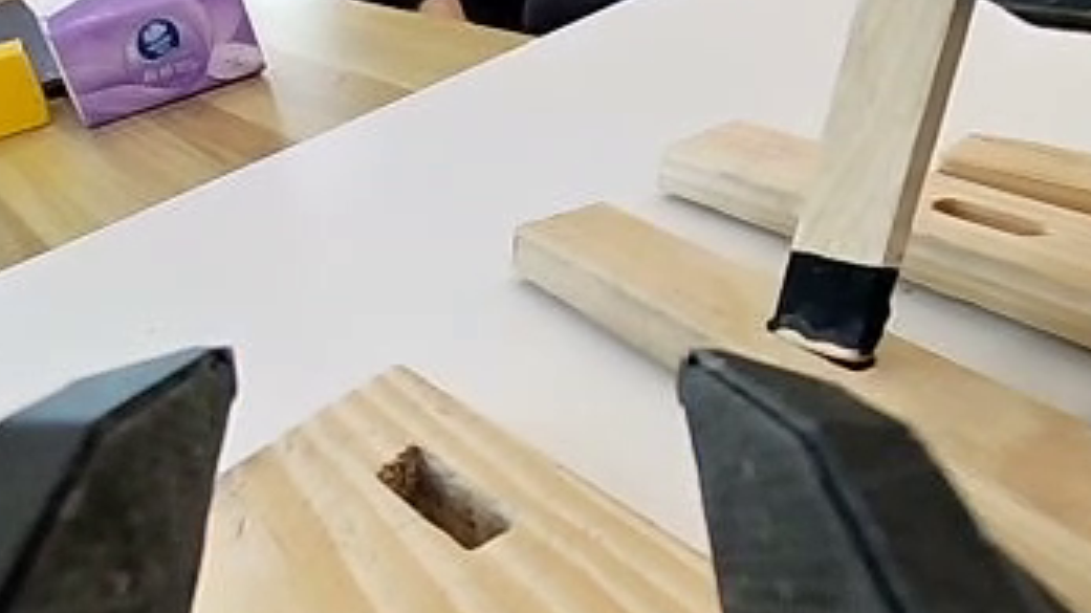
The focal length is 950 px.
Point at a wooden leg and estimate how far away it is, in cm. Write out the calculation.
Pixel: (910, 33)
Opposite edges: (844, 57), (947, 85)
Size in pixels = √((947 − 844)² + (85 − 57)²) = 107 px
Real size ≈ 2.4 cm
Depth = focal length × real size ÷ size in pixels = 950 × 2.4 ÷ 107 = 21.3 cm
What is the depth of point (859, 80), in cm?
23.0
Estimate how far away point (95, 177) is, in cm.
53.1
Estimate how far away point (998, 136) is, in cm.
33.8
